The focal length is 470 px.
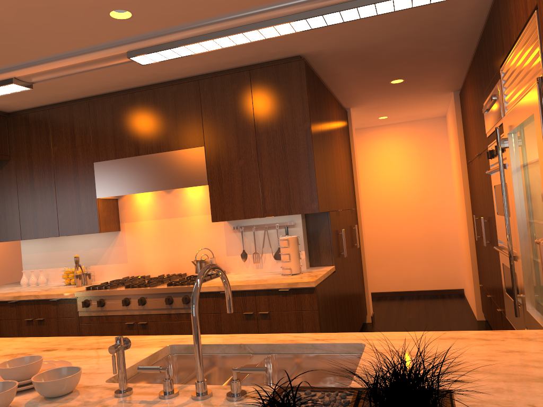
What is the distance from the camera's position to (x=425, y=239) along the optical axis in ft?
22.8

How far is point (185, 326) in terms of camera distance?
3492mm

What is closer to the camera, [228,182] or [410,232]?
[228,182]

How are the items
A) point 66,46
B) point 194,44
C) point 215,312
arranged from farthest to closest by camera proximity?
point 215,312 > point 66,46 > point 194,44

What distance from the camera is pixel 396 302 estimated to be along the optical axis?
6.65 metres

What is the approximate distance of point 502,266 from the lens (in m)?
3.45

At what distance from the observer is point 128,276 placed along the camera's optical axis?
4.37 m

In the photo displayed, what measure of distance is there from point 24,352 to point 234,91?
96.8 inches

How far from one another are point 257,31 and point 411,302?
19.7ft

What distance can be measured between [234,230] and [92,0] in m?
2.16

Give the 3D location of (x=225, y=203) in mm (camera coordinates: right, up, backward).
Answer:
(-367, -2, -3763)

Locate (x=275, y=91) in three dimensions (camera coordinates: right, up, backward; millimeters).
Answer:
(31, 867, -3636)

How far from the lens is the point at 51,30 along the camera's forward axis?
277 cm

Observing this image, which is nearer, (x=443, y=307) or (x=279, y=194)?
(x=279, y=194)

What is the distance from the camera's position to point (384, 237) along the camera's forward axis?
7.13 metres

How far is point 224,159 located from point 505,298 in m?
2.37

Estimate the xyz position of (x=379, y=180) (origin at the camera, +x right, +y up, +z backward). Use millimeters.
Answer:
(1648, 351, -7148)

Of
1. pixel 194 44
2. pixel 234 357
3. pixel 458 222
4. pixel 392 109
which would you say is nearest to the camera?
pixel 194 44

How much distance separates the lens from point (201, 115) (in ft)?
12.6

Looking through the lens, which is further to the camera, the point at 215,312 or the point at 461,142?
the point at 461,142

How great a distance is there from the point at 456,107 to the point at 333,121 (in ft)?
5.45

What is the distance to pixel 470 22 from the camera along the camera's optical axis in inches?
129

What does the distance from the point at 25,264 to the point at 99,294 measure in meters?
1.57
